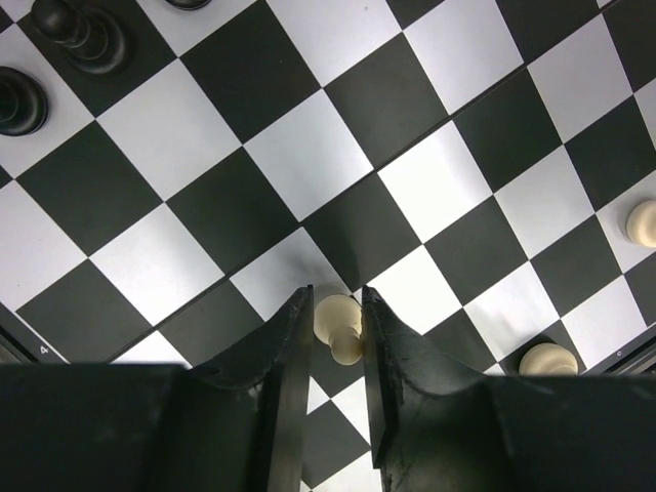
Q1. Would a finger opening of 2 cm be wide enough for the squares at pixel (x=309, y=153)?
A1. No

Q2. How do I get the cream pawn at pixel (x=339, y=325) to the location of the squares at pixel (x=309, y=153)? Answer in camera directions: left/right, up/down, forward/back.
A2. Left by 1.1 cm / up by 6.4 cm / forward by 0.1 cm

